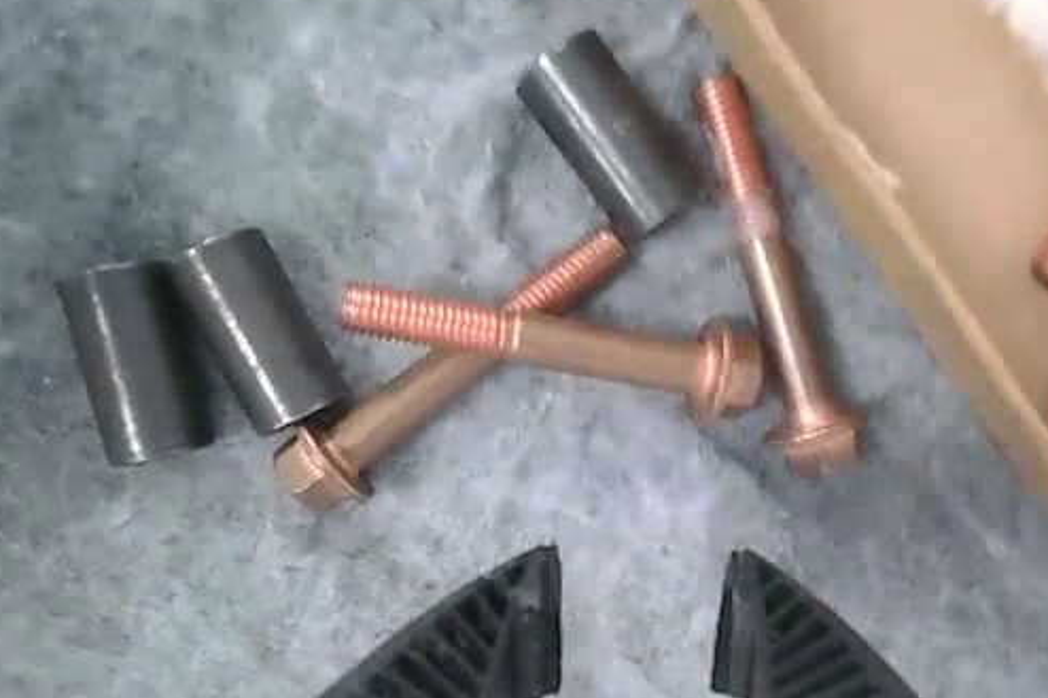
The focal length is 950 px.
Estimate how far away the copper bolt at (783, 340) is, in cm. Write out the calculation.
Real size ≈ 7.2 cm
Endpoints: (698, 106), (830, 469)
Apparent size = √((830 - 698)² + (469 - 106)²) = 386 px
Distance from the camera = focal length × real size / apparent size = 950 × 7.2 / 386 = 17.7 cm
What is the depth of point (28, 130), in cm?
17.0
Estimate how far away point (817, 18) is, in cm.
17.6
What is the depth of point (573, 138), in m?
0.170
